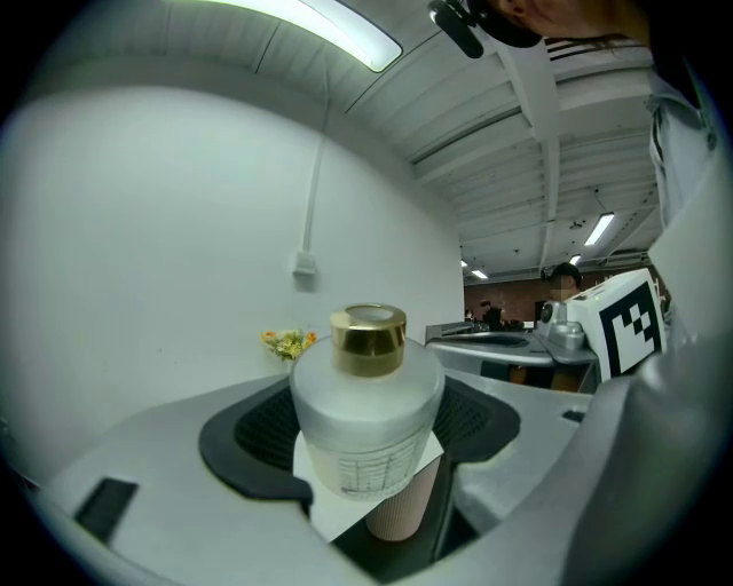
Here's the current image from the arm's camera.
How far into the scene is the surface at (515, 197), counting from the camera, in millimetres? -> approximately 1754 millimeters
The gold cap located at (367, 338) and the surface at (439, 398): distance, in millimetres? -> approximately 45 millimeters
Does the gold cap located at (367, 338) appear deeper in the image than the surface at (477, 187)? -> nope
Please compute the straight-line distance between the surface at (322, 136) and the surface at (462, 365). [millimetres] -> approximately 1256 millimeters
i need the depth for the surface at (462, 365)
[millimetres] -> approximately 121 millimeters
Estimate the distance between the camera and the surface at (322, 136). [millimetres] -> approximately 814 millimeters
